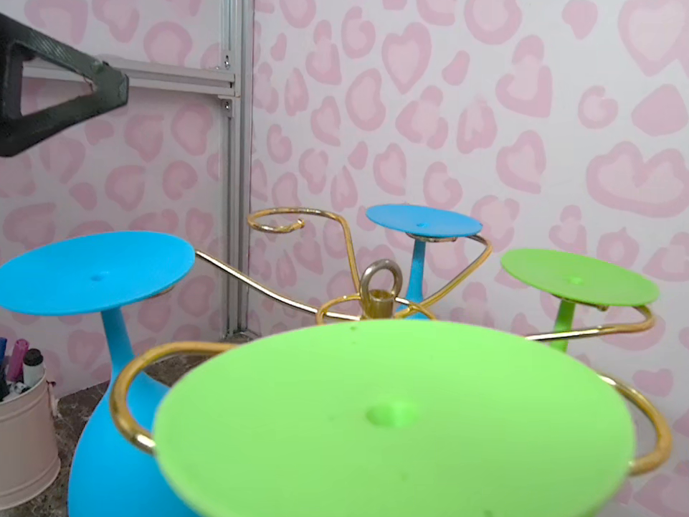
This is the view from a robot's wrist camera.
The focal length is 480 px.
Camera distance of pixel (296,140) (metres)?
Roughly 0.77 m from the viewpoint.
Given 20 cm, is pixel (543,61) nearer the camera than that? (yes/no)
No.
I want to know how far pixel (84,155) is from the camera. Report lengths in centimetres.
69 cm.
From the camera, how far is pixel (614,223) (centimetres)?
Estimated at 48 cm.
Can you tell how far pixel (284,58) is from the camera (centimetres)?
The camera is 76 cm from pixel (284,58).
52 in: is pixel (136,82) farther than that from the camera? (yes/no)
No.
